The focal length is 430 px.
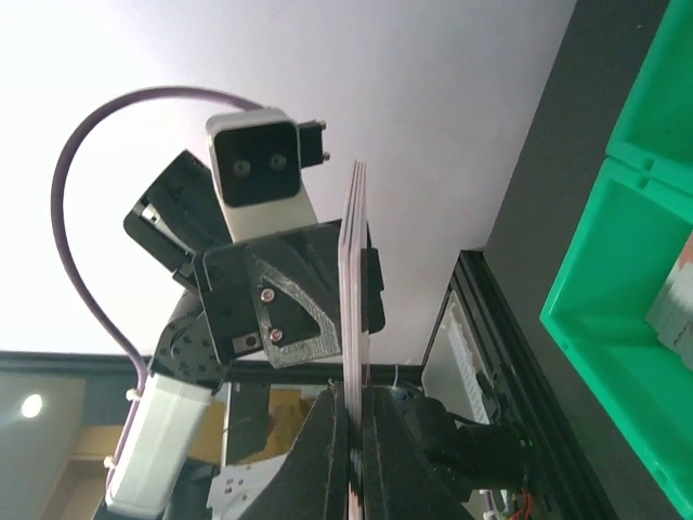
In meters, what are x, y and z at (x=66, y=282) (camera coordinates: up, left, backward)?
(-0.033, 0.441, -0.672)

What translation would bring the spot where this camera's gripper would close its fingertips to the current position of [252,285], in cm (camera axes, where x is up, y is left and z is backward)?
(2.1, 4.8, -11.7)

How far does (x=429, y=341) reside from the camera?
0.807 meters

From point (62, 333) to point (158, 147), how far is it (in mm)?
418

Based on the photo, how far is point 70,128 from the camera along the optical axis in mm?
534

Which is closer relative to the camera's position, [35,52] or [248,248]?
[248,248]

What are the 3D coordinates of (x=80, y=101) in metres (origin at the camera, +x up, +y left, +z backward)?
(0.197, 0.322, -0.516)

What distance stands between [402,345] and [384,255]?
219mm

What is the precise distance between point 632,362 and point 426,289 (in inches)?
18.66

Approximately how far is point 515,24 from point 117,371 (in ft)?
2.692

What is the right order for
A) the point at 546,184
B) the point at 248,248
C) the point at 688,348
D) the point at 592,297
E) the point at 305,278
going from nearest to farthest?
the point at 305,278 < the point at 248,248 < the point at 688,348 < the point at 592,297 < the point at 546,184

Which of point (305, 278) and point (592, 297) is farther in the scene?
point (592, 297)

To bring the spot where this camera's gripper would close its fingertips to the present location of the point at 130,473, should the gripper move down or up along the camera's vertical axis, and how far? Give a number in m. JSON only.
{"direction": "down", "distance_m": 0.159}

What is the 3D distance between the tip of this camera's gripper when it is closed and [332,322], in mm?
66

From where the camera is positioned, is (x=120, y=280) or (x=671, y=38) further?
(x=120, y=280)

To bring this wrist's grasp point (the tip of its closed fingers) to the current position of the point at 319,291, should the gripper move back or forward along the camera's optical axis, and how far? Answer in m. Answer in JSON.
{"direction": "forward", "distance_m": 0.079}

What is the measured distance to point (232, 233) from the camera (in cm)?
22.6

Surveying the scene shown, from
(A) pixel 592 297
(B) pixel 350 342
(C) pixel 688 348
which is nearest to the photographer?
(B) pixel 350 342

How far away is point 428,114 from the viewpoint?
544mm

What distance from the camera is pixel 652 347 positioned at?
269mm

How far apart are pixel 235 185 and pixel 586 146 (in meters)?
0.336

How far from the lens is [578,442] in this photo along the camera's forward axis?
14.79 inches

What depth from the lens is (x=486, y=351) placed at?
1.814ft

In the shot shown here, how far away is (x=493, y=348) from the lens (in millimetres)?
536

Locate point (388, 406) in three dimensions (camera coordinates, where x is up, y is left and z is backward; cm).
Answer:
(-2.7, -0.9, -7.9)

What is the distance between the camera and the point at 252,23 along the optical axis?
0.476 metres

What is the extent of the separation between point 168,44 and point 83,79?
0.374 feet
